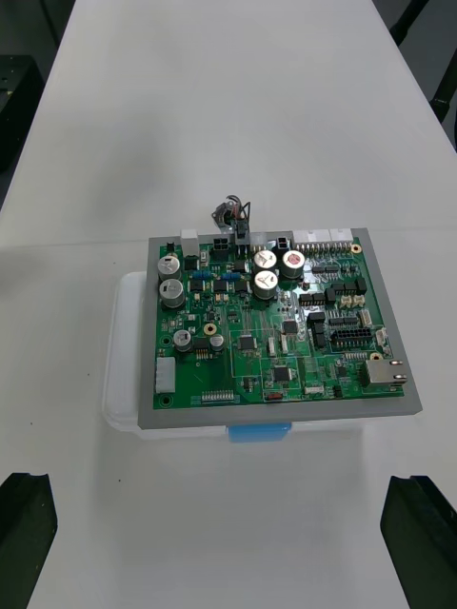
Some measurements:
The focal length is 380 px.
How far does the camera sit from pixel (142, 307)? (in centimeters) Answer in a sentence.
The distance from the camera to pixel (142, 307) is 32.1 centimeters.
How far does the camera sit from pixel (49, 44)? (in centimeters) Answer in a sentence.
The distance from the camera to pixel (49, 44) is 230.5 centimeters.
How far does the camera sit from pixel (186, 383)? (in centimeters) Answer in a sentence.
The distance from the camera to pixel (186, 383) is 26.0 centimeters.
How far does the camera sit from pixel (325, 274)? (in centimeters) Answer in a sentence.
The distance from the camera to pixel (325, 274) is 30.0 centimeters.
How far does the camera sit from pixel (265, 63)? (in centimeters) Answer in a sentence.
The distance from the camera to pixel (265, 63) is 74.0 centimeters.
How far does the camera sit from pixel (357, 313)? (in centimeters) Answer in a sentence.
The distance from the camera to pixel (357, 313) is 28.2 centimeters.
